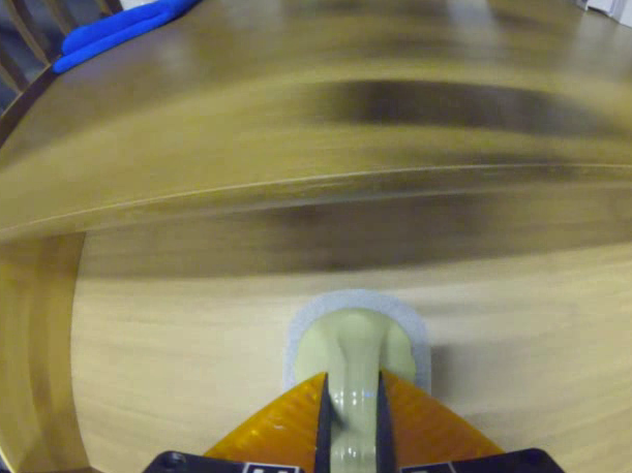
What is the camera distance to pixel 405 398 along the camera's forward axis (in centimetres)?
10.8

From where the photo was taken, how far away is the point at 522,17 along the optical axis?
117mm

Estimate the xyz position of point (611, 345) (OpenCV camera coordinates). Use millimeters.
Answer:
(192, 83, 141)

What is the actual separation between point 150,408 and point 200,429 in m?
0.042

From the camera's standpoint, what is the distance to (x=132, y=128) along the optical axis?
4.54 inches

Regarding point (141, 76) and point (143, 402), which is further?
point (143, 402)

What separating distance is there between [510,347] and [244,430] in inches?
6.05

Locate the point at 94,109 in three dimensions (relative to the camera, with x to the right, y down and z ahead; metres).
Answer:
(-0.122, -0.078, 0.136)

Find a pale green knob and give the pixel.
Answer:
(354,341)

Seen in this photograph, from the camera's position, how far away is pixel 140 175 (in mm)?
101

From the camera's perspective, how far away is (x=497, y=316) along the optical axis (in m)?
0.168

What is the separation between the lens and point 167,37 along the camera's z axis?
0.162 meters

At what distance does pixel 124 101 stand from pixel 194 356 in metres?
0.173

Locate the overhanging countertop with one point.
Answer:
[328, 105]

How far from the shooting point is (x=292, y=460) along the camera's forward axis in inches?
2.88

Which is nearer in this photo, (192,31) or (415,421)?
(415,421)

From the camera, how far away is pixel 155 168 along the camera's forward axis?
0.101 metres

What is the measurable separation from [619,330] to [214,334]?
0.270 metres
